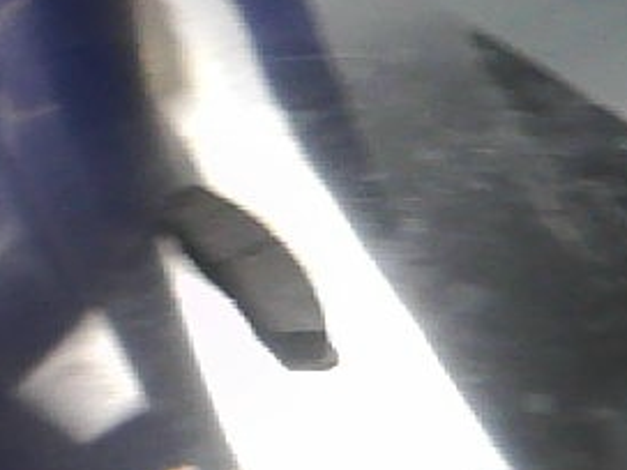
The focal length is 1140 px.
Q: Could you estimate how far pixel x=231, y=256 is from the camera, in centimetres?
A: approximately 47.2 cm
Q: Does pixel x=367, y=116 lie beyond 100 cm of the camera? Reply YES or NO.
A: NO
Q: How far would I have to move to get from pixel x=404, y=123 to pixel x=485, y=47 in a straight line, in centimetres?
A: approximately 8.0 cm
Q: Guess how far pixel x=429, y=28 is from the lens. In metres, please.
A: approximately 0.623 m
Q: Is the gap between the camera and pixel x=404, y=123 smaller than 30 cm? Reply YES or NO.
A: NO
